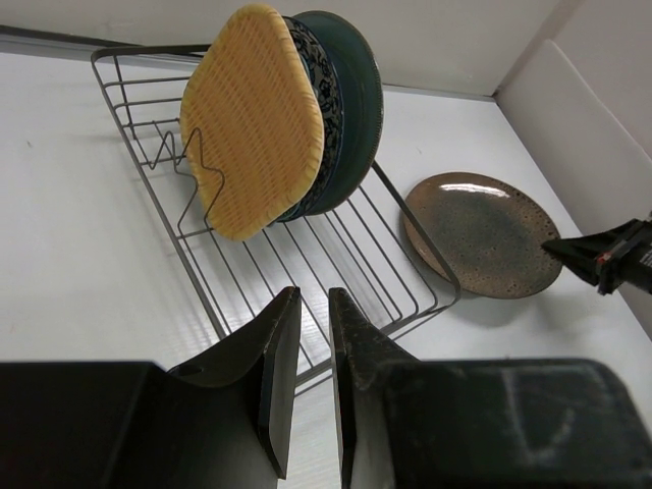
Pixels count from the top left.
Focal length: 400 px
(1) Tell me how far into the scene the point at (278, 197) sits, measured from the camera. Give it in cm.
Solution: Close to 36.6 cm.
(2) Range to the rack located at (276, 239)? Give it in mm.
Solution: It's roughly 498 mm from the lens.
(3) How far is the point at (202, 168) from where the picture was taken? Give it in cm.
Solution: About 45.4 cm.
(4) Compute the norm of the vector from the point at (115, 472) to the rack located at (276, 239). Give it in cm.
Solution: ~46.9 cm
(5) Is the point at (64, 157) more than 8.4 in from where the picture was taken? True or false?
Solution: True
